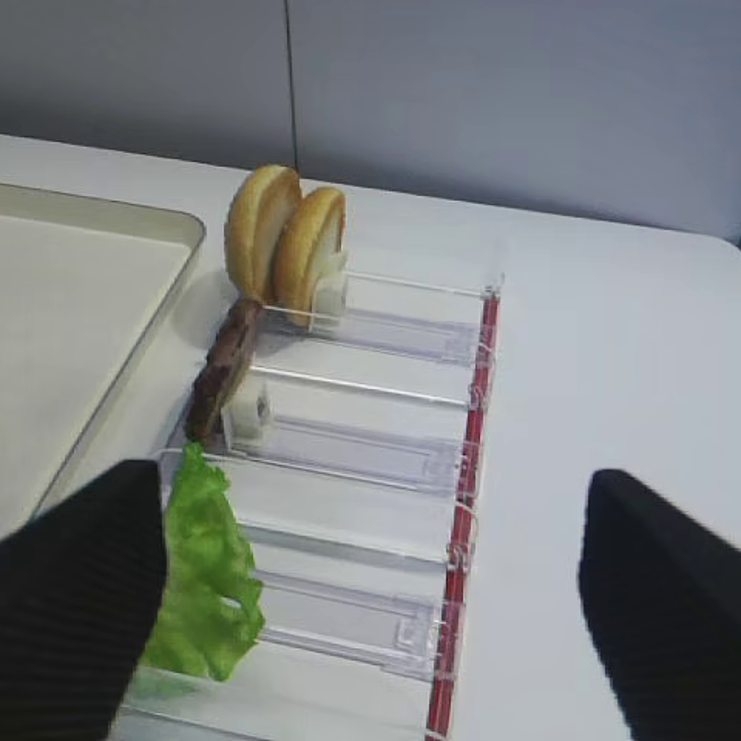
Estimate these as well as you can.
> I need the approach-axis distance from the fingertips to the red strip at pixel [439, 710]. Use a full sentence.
The approach-axis offset between the TCP and the red strip at pixel [439, 710] is 16.8 centimeters.
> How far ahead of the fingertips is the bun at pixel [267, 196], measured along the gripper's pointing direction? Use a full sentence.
Looking down the gripper's axis, the fingertips are behind the bun at pixel [267, 196] by 37.0 centimeters.
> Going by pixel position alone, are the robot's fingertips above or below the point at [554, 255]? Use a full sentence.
In the picture, the robot's fingertips are below the point at [554, 255].
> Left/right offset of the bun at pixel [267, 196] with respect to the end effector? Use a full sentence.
The TCP must translate sideways to align with the bun at pixel [267, 196], by 7.0 centimeters to the left.
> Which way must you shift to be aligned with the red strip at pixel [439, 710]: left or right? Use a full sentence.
Compared with the jaws, the red strip at pixel [439, 710] is off to the right.
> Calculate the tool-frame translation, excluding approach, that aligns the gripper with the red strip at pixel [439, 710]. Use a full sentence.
The alignment correction needed for the red strip at pixel [439, 710] in the gripper's frame is 2.8 centimeters to the right and 22.6 centimeters down.
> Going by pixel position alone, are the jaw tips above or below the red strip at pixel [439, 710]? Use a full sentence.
The jaw tips appear above the red strip at pixel [439, 710] in the picture.
